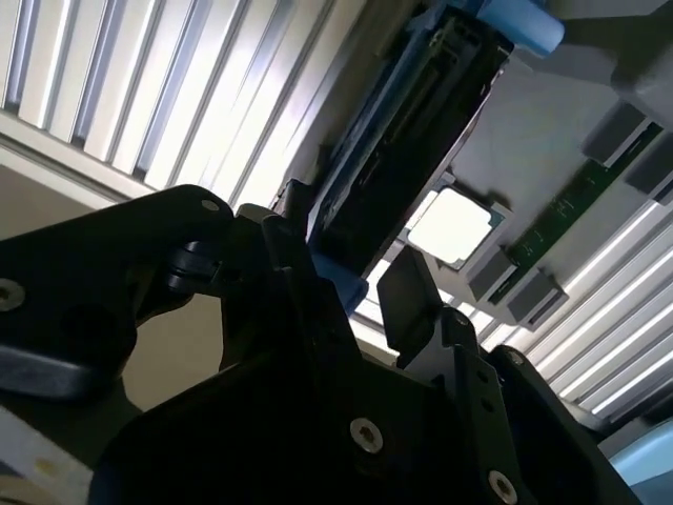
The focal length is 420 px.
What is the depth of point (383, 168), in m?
0.11
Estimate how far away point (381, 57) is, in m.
0.22
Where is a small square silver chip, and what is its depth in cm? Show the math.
Position in the image: (452, 225)
Edges: (434, 255), (470, 200)
Apparent size = √((470 - 434)² + (255 - 200)²) = 66 px
Real size ≈ 4.2 cm
Distance from the camera = focal length × real size / apparent size = 420 × 4.2 / 66 = 26.7 cm
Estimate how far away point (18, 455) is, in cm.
6.0
